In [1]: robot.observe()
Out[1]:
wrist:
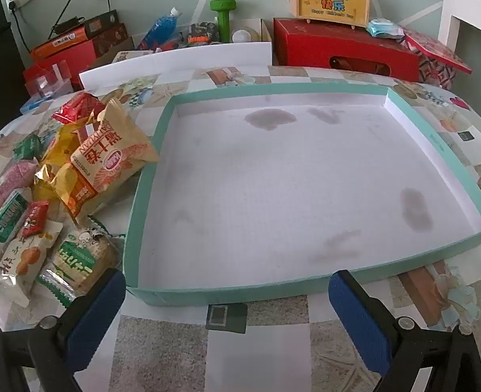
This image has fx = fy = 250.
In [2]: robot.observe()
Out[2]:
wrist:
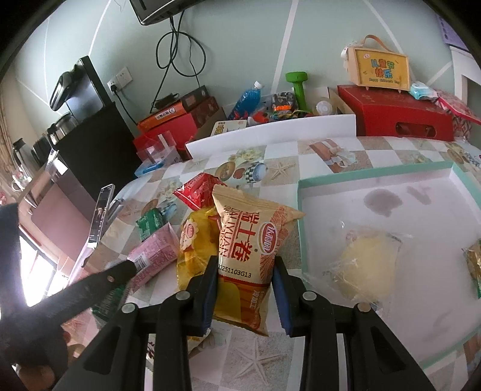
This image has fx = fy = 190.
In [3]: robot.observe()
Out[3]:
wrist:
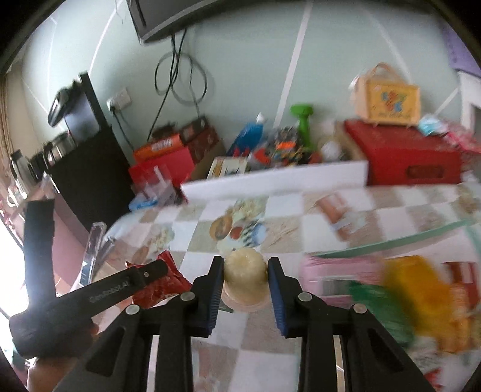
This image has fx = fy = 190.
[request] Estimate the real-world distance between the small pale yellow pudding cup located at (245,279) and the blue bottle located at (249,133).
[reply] Estimated: 0.51m.
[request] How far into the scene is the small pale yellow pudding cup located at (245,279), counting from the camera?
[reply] The small pale yellow pudding cup located at (245,279) sits about 0.11m away.
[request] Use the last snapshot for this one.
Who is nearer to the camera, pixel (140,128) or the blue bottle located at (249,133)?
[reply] The blue bottle located at (249,133), I think.
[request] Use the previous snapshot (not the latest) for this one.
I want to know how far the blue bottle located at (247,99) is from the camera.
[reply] Somewhere near 0.53m.
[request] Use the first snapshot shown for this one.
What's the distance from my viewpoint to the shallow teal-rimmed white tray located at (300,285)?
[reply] About 0.13m.
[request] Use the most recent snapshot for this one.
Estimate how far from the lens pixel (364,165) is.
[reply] Maybe 0.29m.
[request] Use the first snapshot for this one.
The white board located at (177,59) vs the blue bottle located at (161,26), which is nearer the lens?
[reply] The white board is closer.
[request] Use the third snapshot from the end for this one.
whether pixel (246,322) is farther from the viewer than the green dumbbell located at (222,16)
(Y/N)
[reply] N
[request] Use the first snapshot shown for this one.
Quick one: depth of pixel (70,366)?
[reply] Somewhere near 0.05m.
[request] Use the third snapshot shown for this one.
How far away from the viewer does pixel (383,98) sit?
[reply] Pixel (383,98) sits about 0.33m away.
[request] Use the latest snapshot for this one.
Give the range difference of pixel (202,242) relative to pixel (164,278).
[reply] by 0.13m
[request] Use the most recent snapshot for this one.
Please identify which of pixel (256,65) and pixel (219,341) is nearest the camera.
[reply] Pixel (219,341) is closest.
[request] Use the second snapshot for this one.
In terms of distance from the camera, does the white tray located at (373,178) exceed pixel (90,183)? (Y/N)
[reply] N
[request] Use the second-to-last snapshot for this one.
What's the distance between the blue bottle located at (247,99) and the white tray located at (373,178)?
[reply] About 0.49m, straight-line.
